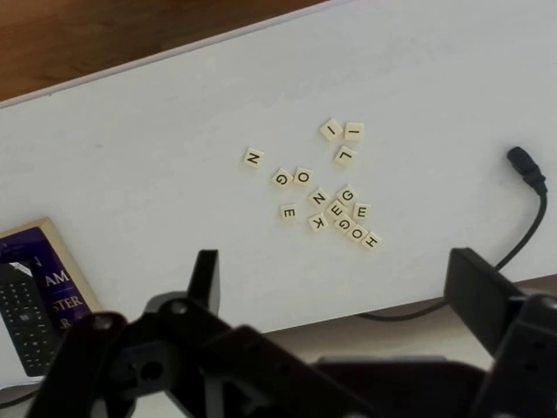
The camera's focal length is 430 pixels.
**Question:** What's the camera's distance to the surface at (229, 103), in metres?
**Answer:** approximately 0.443m

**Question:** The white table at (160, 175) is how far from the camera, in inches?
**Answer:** approximately 18.6in

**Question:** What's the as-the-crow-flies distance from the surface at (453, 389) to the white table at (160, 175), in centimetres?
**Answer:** approximately 42.6cm

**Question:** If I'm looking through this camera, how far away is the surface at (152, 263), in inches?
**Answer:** approximately 20.4in

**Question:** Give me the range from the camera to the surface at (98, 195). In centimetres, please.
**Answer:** approximately 48.2cm

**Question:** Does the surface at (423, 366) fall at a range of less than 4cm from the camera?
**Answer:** no

